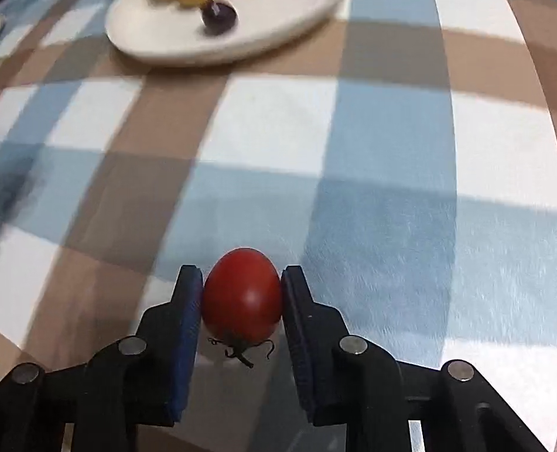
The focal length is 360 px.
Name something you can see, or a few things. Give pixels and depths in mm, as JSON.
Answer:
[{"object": "table", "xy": [427, 150], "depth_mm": 169}]

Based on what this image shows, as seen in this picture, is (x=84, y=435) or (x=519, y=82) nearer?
(x=84, y=435)

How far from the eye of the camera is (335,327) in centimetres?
9.1

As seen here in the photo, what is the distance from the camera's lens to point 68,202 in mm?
196

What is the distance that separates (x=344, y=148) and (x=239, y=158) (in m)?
0.055

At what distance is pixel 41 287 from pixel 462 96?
0.879ft

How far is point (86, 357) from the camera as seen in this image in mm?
153

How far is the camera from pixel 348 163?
175 millimetres

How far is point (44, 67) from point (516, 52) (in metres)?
0.419

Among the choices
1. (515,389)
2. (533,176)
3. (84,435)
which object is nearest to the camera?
(84,435)

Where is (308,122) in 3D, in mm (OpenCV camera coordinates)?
(17, -56, 189)

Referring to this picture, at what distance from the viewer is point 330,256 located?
157mm

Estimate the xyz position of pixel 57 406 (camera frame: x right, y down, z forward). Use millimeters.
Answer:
(-47, 41, 61)

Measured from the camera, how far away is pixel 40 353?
0.157 metres

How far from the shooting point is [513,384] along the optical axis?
0.117 m

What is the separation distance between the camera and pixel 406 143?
173mm

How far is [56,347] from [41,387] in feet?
0.398

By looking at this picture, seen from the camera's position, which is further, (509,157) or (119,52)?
(119,52)
